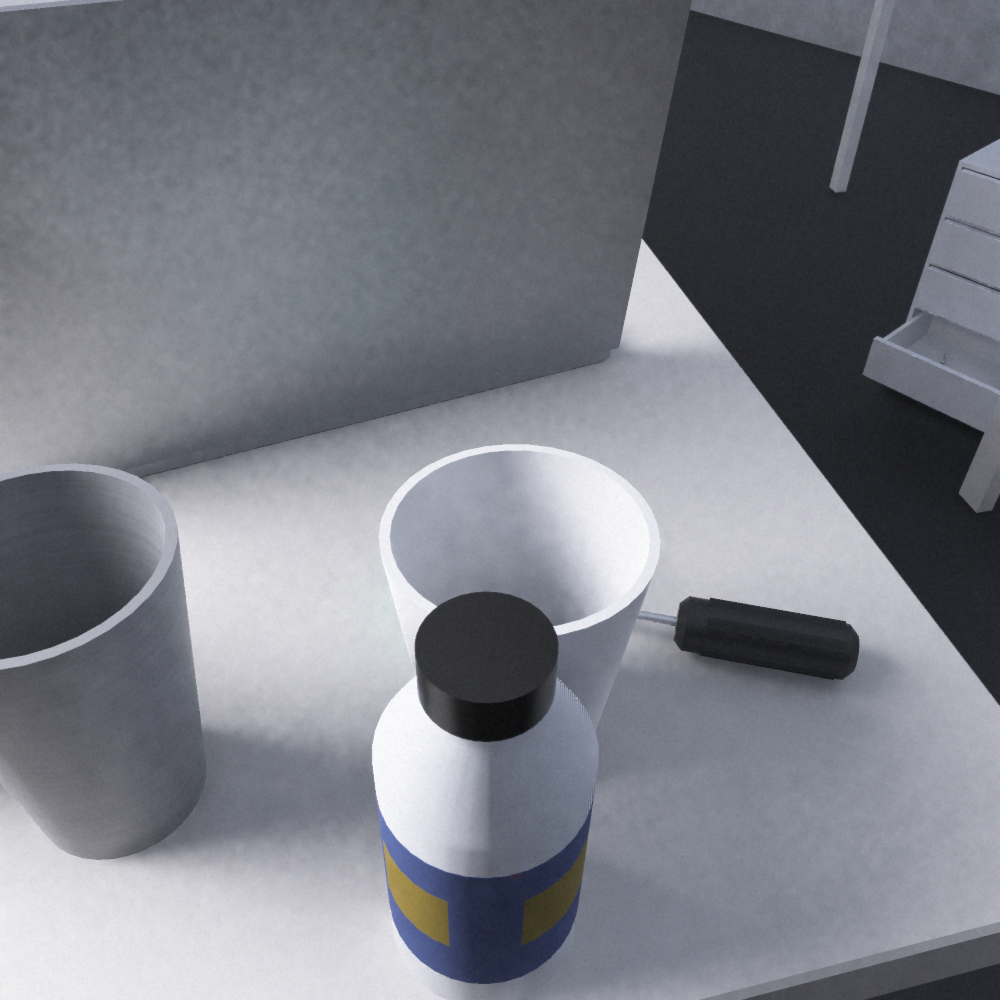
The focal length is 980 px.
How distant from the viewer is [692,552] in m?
0.393

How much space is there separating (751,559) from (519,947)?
198mm

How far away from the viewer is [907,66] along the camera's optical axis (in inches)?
136.56

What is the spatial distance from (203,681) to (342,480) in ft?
0.377

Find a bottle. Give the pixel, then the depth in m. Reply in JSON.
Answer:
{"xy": [484, 801], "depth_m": 0.205}

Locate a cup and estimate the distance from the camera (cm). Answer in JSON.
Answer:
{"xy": [109, 685], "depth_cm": 23.6}

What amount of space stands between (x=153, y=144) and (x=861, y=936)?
0.326 metres

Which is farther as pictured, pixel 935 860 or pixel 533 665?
pixel 935 860

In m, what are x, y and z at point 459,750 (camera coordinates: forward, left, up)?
(0.203, 0.008, -0.052)

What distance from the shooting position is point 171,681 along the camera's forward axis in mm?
260

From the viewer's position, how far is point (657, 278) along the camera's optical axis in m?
0.562

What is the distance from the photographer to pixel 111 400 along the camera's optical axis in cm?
38.5

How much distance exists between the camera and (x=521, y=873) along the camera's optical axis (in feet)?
0.709

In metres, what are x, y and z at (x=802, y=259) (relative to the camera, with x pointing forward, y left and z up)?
(2.381, -0.737, 0.586)

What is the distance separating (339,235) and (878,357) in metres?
1.606

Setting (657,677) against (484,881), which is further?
(657,677)

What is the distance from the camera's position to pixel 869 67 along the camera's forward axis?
245.6 centimetres

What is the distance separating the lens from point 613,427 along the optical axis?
1.492 ft

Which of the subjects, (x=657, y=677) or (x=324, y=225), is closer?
(x=657, y=677)
